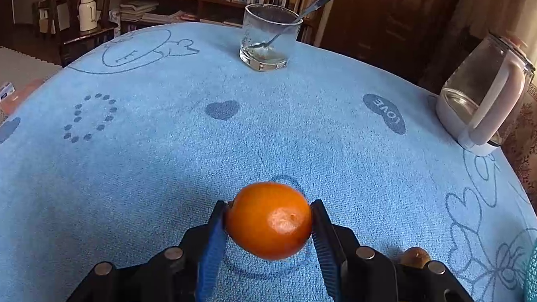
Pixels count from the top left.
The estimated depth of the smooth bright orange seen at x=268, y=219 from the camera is 9.8 cm.
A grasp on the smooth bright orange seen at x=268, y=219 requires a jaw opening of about 3.8 cm.
